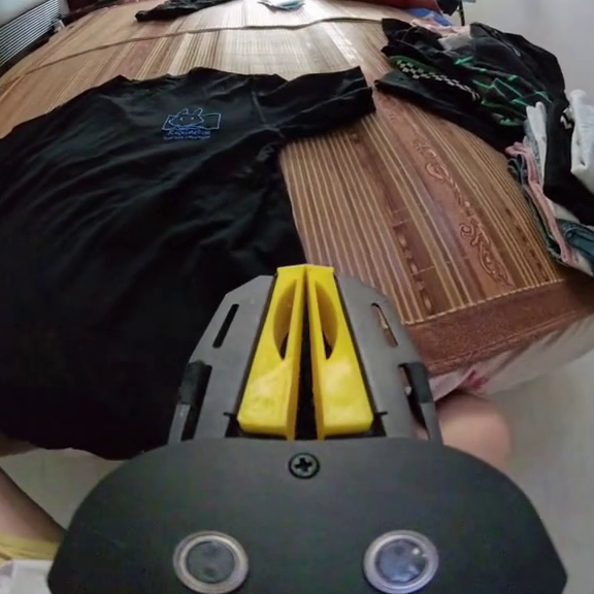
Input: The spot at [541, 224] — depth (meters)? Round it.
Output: The depth is 0.41 meters.
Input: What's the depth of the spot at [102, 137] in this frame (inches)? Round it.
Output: About 20 inches.
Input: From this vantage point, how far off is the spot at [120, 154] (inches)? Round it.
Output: The depth is 19 inches.
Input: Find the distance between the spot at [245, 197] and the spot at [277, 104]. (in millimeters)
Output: Roughly 310 millimeters.
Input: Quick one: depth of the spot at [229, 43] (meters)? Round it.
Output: 0.73 meters, roughly.
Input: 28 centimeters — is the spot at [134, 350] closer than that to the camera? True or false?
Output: false
